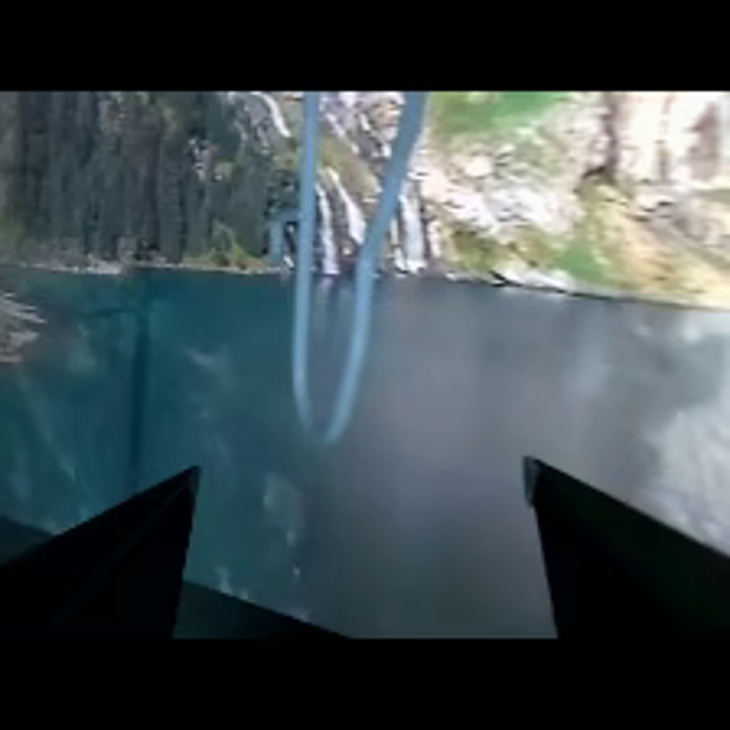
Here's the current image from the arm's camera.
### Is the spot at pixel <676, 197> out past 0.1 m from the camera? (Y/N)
Y.

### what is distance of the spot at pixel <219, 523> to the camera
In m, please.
0.346 m.

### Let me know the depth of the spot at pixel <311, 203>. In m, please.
0.306 m.

